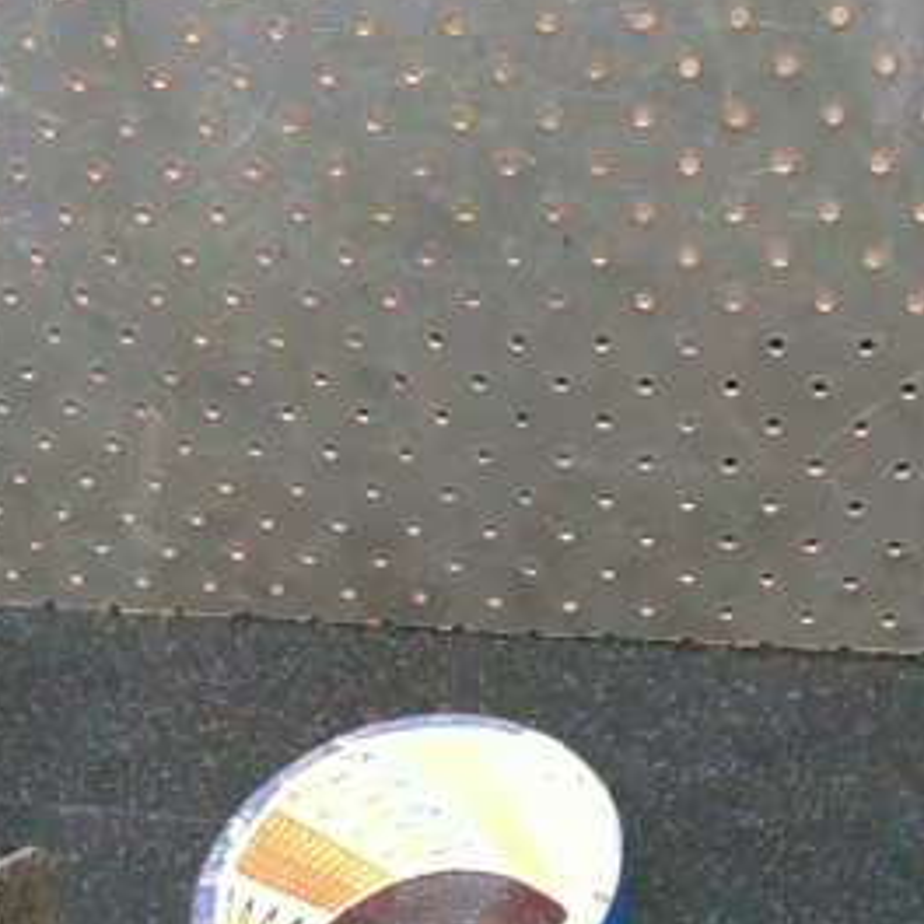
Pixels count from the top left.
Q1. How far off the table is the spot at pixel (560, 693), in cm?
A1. 0.0 centimetres

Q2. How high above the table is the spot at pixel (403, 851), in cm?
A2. 1.8 centimetres

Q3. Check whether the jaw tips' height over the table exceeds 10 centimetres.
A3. Yes

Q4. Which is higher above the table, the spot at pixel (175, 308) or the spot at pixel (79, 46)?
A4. The spot at pixel (79, 46)

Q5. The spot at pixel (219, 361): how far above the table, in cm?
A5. 9.5 centimetres

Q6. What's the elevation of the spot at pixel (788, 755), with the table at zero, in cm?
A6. 0.0 centimetres

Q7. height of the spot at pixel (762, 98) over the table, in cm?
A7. 17.2 centimetres

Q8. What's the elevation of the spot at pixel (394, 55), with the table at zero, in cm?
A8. 18.5 centimetres

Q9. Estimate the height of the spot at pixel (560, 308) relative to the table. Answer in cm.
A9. 11.4 centimetres

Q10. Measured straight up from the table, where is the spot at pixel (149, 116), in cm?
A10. 17.0 centimetres

